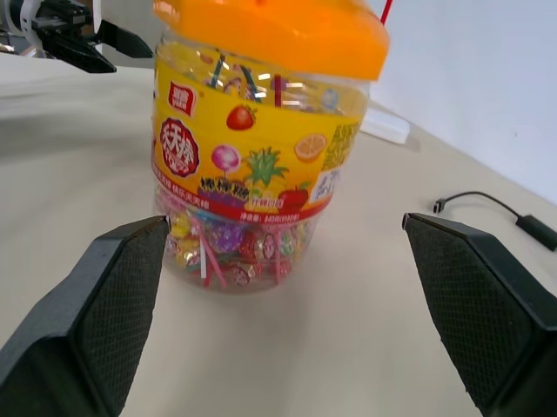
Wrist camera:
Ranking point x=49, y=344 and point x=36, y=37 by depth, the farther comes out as point x=36, y=37.
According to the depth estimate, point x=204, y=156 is 17 cm from the camera.
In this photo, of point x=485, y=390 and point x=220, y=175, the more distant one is point x=220, y=175.
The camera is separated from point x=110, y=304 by 6 cm.
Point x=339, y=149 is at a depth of 18 cm.
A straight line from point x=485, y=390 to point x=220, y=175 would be 14 cm long.
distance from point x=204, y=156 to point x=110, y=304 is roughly 12 cm
